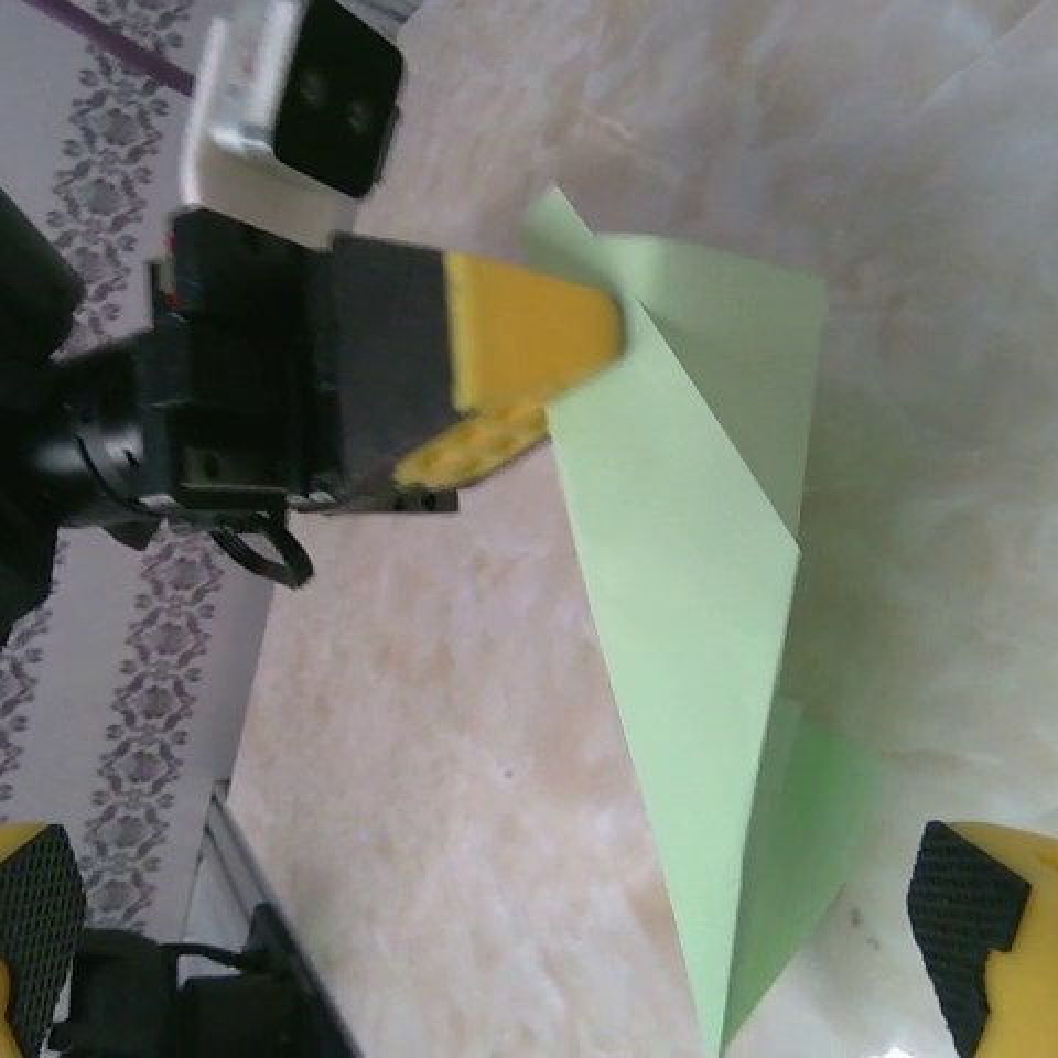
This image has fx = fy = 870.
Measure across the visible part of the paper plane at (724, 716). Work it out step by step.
Physical size ≈ 18.3 cm
Opposite edges: (675, 242), (755, 1007)
Size in pixels = √((755 - 675)² + (1007 - 242)²) = 769 px
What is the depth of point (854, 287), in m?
0.265
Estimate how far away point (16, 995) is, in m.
0.083
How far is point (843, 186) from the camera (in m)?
0.276
